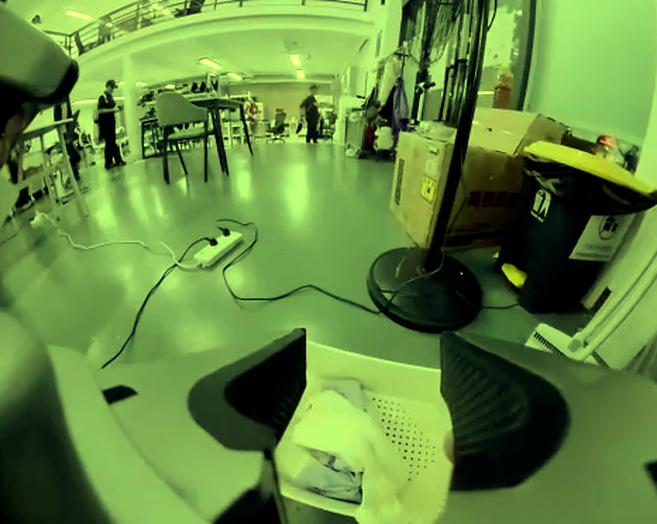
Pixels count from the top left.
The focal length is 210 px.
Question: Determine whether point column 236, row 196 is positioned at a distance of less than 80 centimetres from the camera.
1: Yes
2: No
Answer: 2

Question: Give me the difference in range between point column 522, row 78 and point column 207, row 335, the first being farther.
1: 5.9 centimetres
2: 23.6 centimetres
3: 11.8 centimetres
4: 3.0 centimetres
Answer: 3

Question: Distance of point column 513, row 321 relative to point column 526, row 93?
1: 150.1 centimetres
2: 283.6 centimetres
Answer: 1

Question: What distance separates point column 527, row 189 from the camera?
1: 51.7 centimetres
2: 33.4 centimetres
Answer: 1

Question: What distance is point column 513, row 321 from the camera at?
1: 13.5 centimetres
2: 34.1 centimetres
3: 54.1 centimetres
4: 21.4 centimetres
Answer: 3

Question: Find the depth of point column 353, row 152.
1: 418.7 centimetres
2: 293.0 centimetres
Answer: 2

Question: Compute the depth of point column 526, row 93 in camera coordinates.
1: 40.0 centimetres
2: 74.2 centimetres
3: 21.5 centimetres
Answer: 2

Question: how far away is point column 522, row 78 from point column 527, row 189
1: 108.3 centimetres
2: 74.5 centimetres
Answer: 1

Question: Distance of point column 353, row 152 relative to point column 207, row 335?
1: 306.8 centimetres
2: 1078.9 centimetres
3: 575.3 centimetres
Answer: 1

